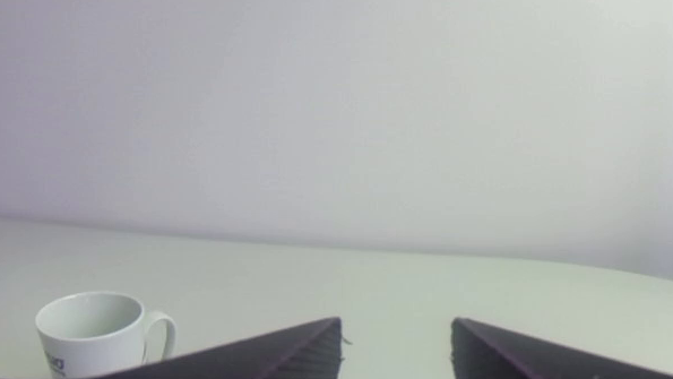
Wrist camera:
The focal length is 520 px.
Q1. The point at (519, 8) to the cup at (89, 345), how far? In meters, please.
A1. ~0.702 meters.

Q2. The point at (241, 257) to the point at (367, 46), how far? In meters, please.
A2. ~0.363 meters.

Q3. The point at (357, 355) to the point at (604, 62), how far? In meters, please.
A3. ~0.571 meters.

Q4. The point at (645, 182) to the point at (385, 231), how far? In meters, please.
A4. ~0.429 meters.

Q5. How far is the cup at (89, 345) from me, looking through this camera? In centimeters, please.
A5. ~28.9 centimeters.

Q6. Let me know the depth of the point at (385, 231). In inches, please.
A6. ~31.7 inches.

